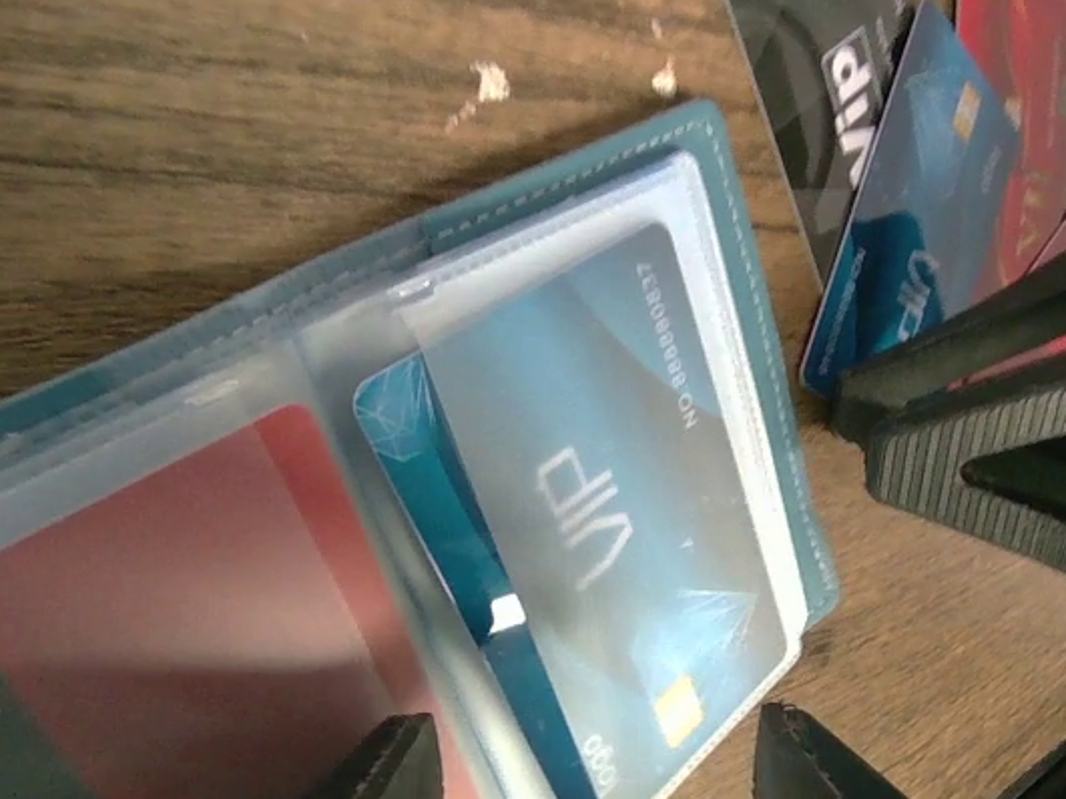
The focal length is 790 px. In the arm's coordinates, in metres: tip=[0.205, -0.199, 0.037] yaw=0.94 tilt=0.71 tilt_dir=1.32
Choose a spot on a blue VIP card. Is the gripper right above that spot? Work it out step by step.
Blue VIP card: at (605, 565)
Where the gripper would land: (512, 699)
Gap right in the picture ≈ 0.018 m
Gap up in the picture ≈ 0.017 m
Picture right, in the arm's axes = (cos(yaw), sin(yaw)) = (cos(0.94), sin(0.94)) = (0.590, 0.808)
Picture up, in the arm's axes = (-sin(yaw), cos(yaw)) = (-0.808, 0.590)
Move = gap right × picture right + gap up × picture up = 0.018 × (0.590, 0.808) + 0.017 × (-0.808, 0.590) = (-0.003, 0.025) m
Goal = tip + move = (0.205, -0.199) + (-0.003, 0.025) = (0.202, -0.174) m
Length of the move = √((-0.003)² + 0.025²) = 0.025 m
Lined up (within 0.02 m)? 0.025 ≥ 0.02, so no
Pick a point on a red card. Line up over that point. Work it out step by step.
Red card: at (165, 605)
Where the gripper would land: (512, 699)
Gap right in the picture ≈ -0.042 m
Gap up in the picture ≈ 0.025 m
Picture right, in the arm's axes = (cos(yaw), sin(yaw)) = (cos(0.94), sin(0.94)) = (0.590, 0.808)
Picture up, in the arm's axes = (-sin(yaw), cos(yaw)) = (-0.808, 0.590)
Move = gap right × picture right + gap up × picture up = -0.042 × (0.590, 0.808) + 0.025 × (-0.808, 0.590) = (-0.045, -0.019) m
Goal = tip + move = (0.205, -0.199) + (-0.045, -0.019) = (0.160, -0.218) m
Length of the move = √((-0.045)² + (-0.019)²) = 0.049 m
Lined up to begin with (within 0.02 m)? 0.049 ≥ 0.02, so no
